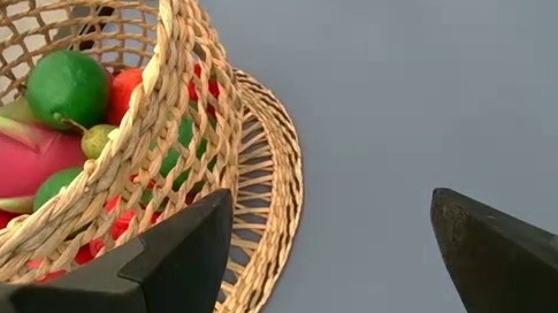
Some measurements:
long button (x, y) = Not visible.
pink dragon fruit pixel = (x=12, y=155)
